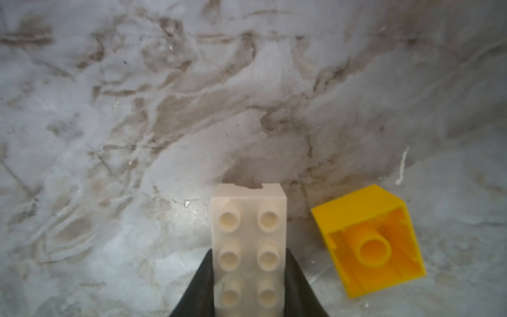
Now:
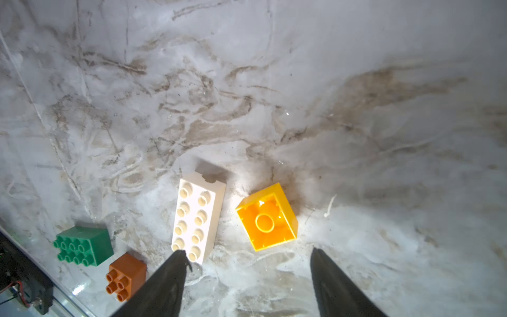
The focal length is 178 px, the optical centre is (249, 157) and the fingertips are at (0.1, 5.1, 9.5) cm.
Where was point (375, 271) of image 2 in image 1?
[477, 236]
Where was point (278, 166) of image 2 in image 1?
[317, 132]
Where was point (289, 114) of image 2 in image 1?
[319, 45]
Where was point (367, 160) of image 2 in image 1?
[444, 82]
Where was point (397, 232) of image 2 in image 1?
[497, 172]
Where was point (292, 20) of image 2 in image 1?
out of view
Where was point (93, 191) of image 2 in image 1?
[2, 277]
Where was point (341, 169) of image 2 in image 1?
[410, 108]
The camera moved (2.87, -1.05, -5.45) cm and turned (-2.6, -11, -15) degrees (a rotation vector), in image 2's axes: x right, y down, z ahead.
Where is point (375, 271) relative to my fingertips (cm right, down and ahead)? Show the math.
In image 1: (477, 236)
Lens distortion: small
Without the rotation = (477, 236) rotated by (2.6, 11, 15) degrees = (546, 327)
Shift in x = 546 - 375 = 171 px
Pixels from centre = 546 - 249 = 297 px
Depth = (focal length * move right - pixels from centre * move ahead) / shift = (178 * 2.87 - 297 * (-5.45)) / 171 = (510.86 - (-1618.65)) / 171 = 2129.51 / 171 = 12.5 cm
Right of the camera ~ 8.9 cm
Down from the camera ~ 7.5 cm
Offset = (right, down, depth) - fingertips = (8.9, 7.5, 12.5) - (0.1, 5.1, 9.5) = (8.8, 2.4, 3.0) cm
Between the fingers? no
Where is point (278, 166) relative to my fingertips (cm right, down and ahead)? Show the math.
In image 1: (317, 132)
Lens distortion: small
Without the rotation = (317, 132) rotated by (2.6, 11, 15) degrees = (366, 146)
Shift in x = 366 - 278 = 88 px
Pixels from centre = 366 - 249 = 117 px
Depth = (focal length * move right - pixels from centre * move ahead) / shift = (178 * 2.87 - 117 * (-5.45)) / 88 = (510.86 - (-637.65)) / 88 = 1148.51 / 88 = 13.1 cm
Right of the camera = (x - centre x) * depth / focal length = (278 - 249) * 13.1 / 178 = 2.1 cm
Down from the camera = (y - centre y) * depth / focal length = (166 - 157) * 13.1 / 178 = 0.7 cm
Offset = (right, down, depth) - fingertips = (2.1, 0.7, 13.1) - (0.1, 5.1, 9.5) = (2.0, -4.4, 3.6) cm
Between the fingers? no
